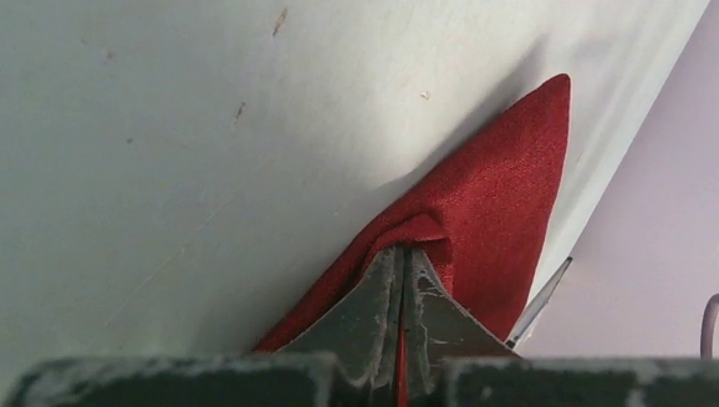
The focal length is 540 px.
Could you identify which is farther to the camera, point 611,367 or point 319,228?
point 319,228

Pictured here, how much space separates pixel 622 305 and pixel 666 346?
0.083m

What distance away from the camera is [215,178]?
0.284 feet

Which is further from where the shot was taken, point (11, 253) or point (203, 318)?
point (203, 318)

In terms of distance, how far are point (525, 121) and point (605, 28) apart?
99 mm

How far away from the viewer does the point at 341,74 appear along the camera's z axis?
0.320 ft

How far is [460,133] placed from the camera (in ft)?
0.523

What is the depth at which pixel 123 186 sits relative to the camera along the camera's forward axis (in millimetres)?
74

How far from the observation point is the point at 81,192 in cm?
6.9

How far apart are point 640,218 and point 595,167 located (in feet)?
0.972

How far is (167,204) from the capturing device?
8.2 cm

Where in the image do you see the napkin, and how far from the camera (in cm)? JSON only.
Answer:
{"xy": [494, 192], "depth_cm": 18.0}

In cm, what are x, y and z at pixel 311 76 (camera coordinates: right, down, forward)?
(-0.8, -2.1, 9.1)

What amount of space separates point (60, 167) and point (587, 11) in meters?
0.195

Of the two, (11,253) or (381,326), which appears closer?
(11,253)

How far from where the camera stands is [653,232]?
701 millimetres

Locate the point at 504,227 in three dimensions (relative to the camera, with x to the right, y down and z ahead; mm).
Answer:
(55, 9, 197)

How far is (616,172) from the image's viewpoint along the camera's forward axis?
0.705 m
